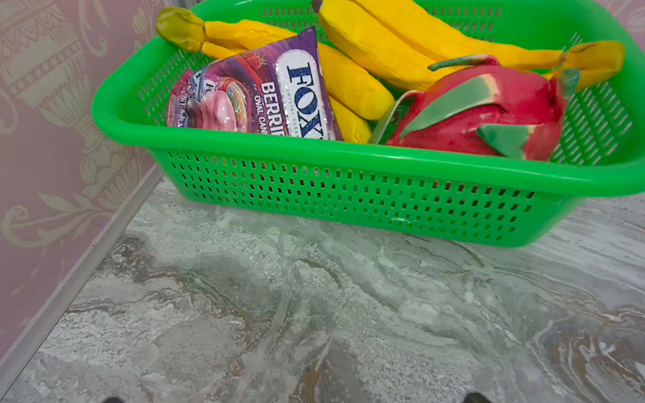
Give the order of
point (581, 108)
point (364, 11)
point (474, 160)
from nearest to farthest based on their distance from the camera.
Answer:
point (474, 160) → point (581, 108) → point (364, 11)

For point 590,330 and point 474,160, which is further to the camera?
point 590,330

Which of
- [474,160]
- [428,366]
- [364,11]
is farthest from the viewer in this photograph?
[364,11]

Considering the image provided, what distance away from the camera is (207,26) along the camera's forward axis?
321 millimetres

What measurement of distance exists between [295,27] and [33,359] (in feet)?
1.227

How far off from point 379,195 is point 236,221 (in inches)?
5.01

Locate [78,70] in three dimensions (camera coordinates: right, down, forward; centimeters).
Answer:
(-22.5, -11.3, 30.2)

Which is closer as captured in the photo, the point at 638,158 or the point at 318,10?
the point at 638,158

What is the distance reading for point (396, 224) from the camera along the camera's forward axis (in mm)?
259

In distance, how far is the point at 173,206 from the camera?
0.303 metres

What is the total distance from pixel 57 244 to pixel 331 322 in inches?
10.41

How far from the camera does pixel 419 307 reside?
23.4 centimetres

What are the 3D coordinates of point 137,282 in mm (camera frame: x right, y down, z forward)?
(-143, 59, 250)

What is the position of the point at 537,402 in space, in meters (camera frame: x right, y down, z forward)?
(0.117, 0.104, 0.194)

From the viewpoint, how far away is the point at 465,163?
0.179m

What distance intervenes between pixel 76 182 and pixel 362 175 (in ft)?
0.904

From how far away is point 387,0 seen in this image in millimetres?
309

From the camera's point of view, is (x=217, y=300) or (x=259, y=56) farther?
(x=259, y=56)

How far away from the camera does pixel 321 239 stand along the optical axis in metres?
0.276

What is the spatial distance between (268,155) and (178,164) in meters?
0.093

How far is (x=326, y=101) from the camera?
295 millimetres

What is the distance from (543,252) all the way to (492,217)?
0.217 feet

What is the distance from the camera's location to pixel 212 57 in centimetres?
36.4
